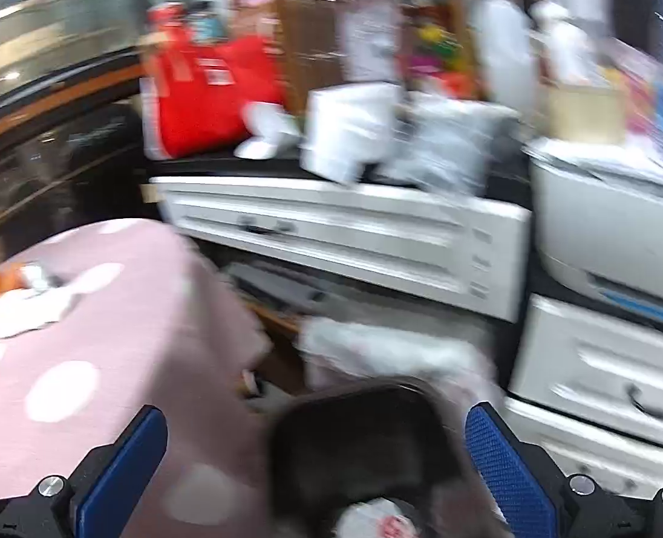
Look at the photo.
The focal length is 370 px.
Of the spot at 26,211 and the spot at 408,147, the one sitting further away is the spot at 26,211.
Of the spot at 78,401 and the spot at 365,375, the one in front from the camera's view is the spot at 78,401.
The z-distance from the camera to the spot at 334,95 is 42 cm.
As the crow flies, the spot at 365,375 to the spot at 408,147 is 36 cm.
The estimated depth of the spot at 556,193 from the camera is 30 cm.
